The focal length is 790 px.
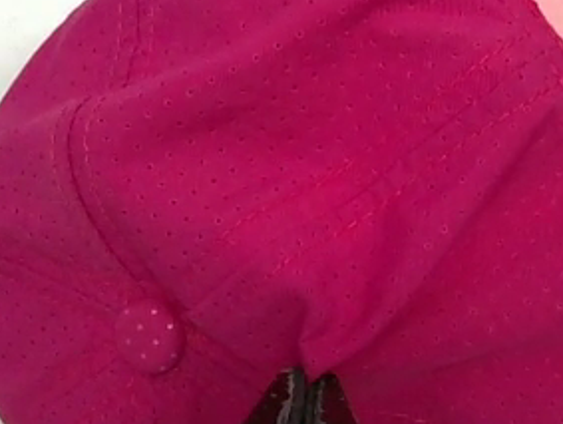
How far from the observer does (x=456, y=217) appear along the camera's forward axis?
0.142 meters

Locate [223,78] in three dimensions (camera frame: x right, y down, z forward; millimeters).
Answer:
(-10, -24, 148)

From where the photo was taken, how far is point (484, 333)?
0.144 metres

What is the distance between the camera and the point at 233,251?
5.65 inches

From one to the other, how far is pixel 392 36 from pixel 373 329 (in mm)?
53

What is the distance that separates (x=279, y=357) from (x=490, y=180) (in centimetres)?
5.1

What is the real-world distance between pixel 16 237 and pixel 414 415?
89 mm

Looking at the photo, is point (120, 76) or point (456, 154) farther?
point (120, 76)

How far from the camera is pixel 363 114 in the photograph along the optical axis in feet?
0.476

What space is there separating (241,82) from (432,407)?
72mm

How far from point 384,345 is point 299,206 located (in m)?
0.031

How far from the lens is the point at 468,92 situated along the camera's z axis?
140mm

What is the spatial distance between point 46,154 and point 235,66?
0.137 ft

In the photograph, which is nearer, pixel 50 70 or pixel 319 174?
pixel 319 174

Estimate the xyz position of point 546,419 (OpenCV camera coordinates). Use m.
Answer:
(0.053, 0.041, 0.151)

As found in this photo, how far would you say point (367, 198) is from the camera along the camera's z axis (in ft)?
0.470

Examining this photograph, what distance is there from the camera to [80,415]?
0.167 metres

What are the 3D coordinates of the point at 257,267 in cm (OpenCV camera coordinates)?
(-0.4, 1.0, 14.2)

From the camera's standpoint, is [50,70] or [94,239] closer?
[94,239]

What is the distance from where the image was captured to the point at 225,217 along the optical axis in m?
0.145

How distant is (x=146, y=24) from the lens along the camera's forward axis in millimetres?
168
